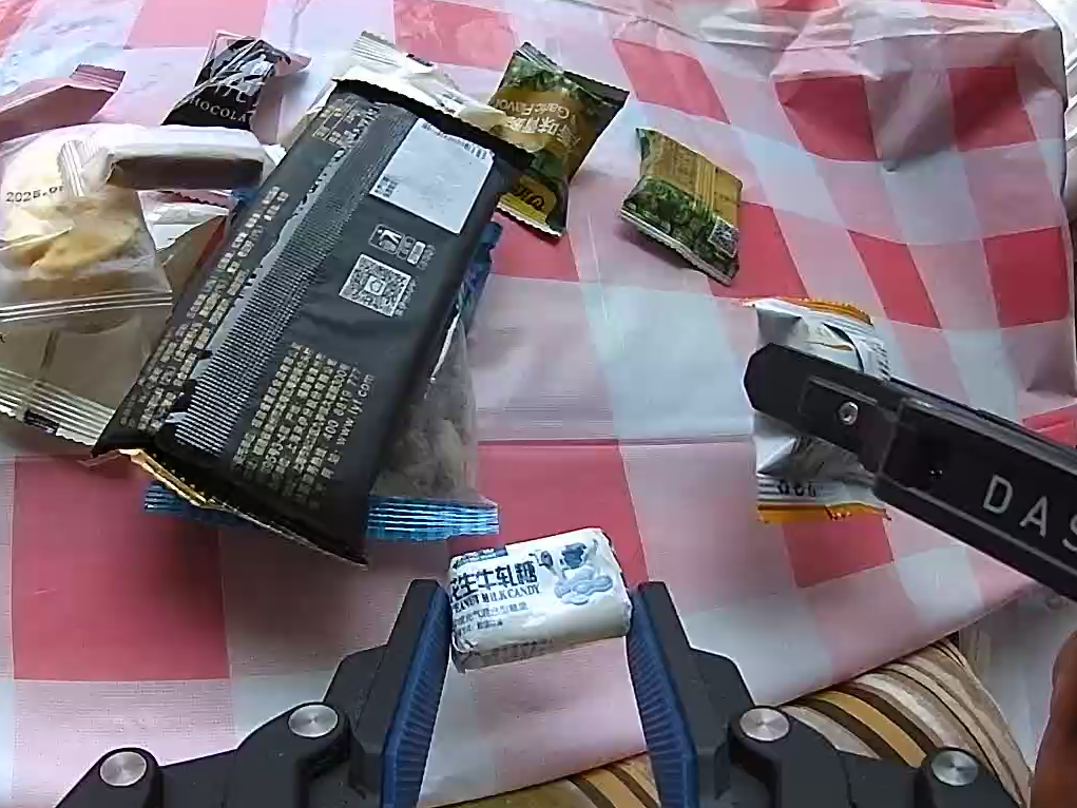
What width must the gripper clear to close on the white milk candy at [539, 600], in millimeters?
22 millimeters

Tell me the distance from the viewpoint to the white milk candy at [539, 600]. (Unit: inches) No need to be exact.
5 inches

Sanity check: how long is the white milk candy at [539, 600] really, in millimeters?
32 millimeters

